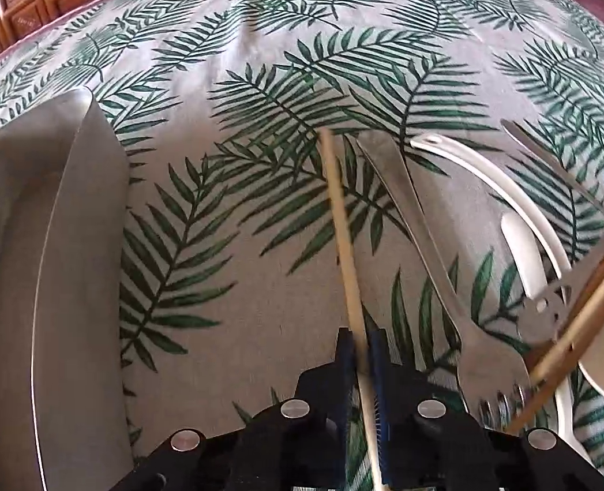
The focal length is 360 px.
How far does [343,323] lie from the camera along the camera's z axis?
13.2 cm

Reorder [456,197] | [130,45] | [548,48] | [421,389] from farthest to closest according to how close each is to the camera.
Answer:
[130,45]
[548,48]
[456,197]
[421,389]

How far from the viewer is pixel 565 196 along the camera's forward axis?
151 millimetres

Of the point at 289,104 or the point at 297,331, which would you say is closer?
the point at 297,331

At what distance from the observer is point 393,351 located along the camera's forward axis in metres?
0.125

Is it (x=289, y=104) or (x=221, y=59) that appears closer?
(x=289, y=104)

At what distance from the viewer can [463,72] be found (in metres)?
0.207

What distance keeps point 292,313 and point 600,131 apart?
0.242 meters

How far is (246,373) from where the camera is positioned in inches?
4.97

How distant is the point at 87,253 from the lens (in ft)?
0.412

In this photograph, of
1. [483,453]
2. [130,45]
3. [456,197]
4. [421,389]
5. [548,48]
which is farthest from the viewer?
[130,45]

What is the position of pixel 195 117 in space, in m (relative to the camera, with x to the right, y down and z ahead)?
(-0.067, -0.077, 0.201)

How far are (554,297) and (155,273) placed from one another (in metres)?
0.168

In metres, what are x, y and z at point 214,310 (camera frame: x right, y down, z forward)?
(-0.036, 0.026, 0.140)

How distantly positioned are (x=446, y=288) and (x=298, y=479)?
0.098 meters

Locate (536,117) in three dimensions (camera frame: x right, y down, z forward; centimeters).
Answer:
(14.8, -8.5, 18.2)

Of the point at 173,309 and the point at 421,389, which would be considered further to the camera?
the point at 173,309

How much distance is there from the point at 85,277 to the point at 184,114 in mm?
126

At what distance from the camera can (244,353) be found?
0.426ft

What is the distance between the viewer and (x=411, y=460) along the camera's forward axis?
65 mm

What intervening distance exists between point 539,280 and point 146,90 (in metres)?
0.271

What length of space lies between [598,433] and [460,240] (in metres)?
0.109

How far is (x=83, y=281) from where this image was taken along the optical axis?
0.118 m
